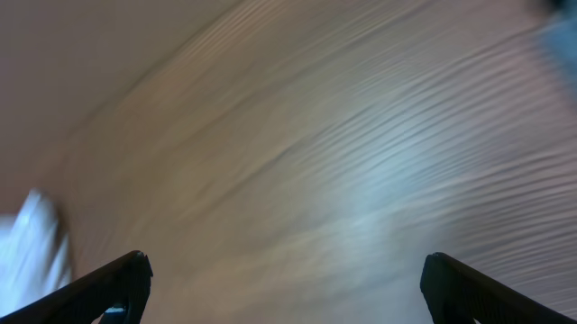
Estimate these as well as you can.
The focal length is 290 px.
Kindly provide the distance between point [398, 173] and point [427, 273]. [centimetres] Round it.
Point [398, 173] and point [427, 273] are 26 centimeters apart.
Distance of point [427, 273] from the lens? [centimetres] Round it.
Point [427, 273] is at a depth of 9 centimeters.
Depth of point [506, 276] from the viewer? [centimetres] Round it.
Judging by eye, point [506, 276] is 29 centimeters from the camera.
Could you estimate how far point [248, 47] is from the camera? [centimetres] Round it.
Point [248, 47] appears at a camera distance of 44 centimeters.
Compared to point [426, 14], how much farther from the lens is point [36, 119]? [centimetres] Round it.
The additional distance from the camera to point [36, 119], beyond point [426, 14], is 18 centimeters.
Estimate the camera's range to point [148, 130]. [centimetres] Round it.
Measured from the camera, point [148, 130] is 52 centimeters away.
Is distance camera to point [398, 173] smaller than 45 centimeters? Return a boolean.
True
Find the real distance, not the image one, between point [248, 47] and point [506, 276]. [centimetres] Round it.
Taking depth into account, point [248, 47] and point [506, 276] are 43 centimeters apart.
